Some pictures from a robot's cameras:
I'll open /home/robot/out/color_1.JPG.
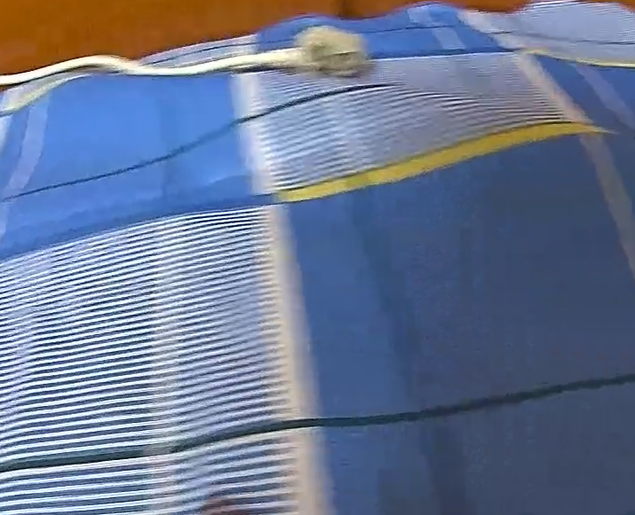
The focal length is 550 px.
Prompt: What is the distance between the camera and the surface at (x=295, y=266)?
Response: 7.5 in

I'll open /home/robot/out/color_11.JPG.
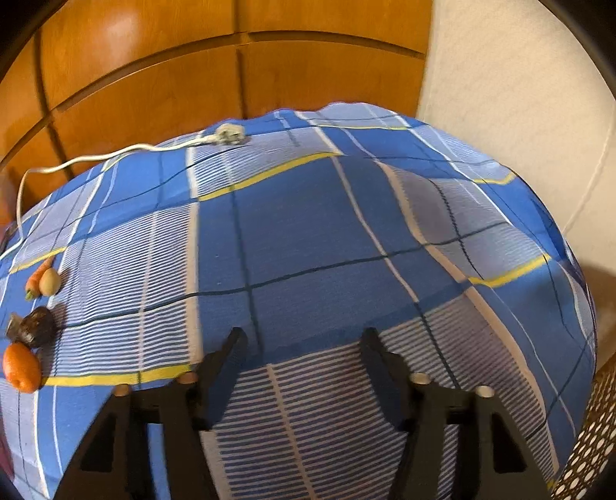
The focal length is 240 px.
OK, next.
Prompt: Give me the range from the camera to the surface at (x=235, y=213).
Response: 7.4 in

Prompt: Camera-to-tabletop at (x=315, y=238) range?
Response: 6.7 in

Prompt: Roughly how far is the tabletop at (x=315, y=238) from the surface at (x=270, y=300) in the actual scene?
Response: 2.3 in

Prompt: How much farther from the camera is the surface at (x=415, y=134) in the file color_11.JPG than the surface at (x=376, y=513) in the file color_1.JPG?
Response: 7.9 in

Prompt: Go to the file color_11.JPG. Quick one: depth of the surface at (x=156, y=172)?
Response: 8.6 in

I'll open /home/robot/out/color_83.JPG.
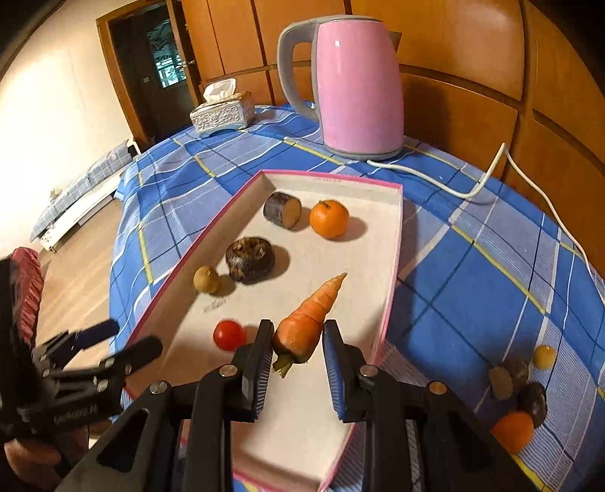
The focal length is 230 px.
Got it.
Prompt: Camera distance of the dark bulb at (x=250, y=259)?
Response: 8.0 in

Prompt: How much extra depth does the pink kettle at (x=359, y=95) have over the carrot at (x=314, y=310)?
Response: 5.4 in

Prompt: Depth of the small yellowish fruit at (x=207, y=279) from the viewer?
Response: 7.8 in

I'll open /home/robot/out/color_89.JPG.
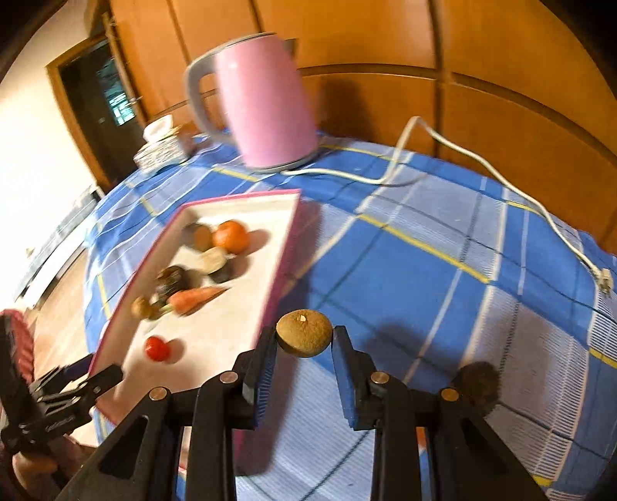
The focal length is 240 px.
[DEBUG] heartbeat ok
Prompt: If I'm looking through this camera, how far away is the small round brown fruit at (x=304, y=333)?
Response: 4.4 in

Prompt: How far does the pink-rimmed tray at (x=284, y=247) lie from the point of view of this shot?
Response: 8.5 in

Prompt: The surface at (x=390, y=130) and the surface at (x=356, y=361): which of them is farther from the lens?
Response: the surface at (x=390, y=130)

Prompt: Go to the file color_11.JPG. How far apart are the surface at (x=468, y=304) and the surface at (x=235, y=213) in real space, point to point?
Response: 7.4 in

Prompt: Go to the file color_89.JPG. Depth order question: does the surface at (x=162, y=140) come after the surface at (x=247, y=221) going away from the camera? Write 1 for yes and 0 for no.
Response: 1

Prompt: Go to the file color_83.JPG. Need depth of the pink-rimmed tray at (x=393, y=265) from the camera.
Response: 6.8 in

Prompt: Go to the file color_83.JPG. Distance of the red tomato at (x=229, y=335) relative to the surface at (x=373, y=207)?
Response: 8.2 in

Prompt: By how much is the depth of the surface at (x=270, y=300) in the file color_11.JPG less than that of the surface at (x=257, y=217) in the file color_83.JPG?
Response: 5.4 in

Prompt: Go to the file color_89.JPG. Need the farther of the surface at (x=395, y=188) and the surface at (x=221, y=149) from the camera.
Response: the surface at (x=221, y=149)

